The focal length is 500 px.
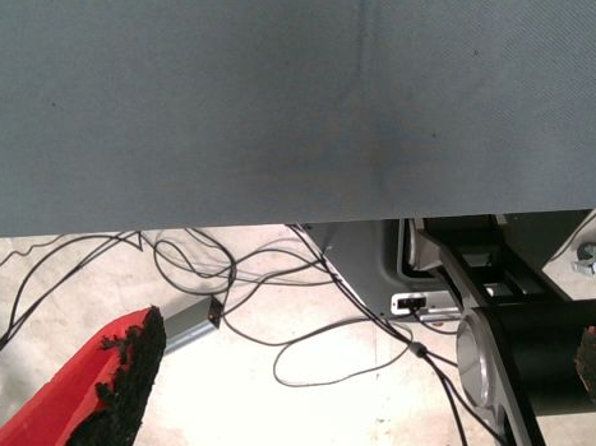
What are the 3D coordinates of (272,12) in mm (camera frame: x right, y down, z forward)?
(-9, -77, 181)

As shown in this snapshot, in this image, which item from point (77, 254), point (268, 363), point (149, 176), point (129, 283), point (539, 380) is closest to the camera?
point (149, 176)

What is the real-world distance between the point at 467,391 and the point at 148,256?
950 mm

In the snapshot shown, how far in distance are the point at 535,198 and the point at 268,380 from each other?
147.6 cm

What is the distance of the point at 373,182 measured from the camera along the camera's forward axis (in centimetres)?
22.0

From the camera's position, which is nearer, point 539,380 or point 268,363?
point 539,380

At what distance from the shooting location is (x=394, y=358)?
1535mm

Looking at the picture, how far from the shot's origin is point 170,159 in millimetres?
213

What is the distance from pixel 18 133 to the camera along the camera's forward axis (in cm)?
20.7

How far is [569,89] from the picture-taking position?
197mm

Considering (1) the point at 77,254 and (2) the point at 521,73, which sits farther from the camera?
(1) the point at 77,254

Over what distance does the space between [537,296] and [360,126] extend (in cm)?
50.7

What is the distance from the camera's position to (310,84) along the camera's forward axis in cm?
19.5

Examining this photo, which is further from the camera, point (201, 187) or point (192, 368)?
point (192, 368)

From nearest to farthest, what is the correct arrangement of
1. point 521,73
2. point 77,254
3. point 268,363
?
1. point 521,73
2. point 77,254
3. point 268,363

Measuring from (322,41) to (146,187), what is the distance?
0.323ft

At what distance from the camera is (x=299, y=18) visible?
0.596 feet

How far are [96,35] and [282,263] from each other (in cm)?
116.0

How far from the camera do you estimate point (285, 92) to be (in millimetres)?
197

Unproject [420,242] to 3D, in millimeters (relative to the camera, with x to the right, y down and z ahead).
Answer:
(218, 35, 870)

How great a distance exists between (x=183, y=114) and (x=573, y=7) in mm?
157

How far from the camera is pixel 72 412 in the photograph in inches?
2.83

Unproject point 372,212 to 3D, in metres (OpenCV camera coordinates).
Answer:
(0.034, -0.005, 0.229)
